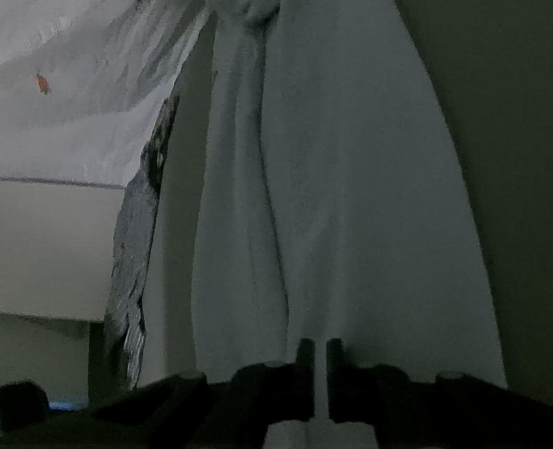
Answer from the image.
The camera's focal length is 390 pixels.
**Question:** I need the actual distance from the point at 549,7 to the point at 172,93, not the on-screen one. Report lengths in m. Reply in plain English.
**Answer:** Straight line: 0.77 metres.

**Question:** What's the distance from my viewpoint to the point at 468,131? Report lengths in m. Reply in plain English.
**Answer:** Its depth is about 0.14 metres.

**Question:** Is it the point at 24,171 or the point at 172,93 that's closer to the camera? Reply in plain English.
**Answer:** the point at 172,93

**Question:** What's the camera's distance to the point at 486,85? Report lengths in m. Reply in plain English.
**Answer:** Somewhere near 0.14 metres.

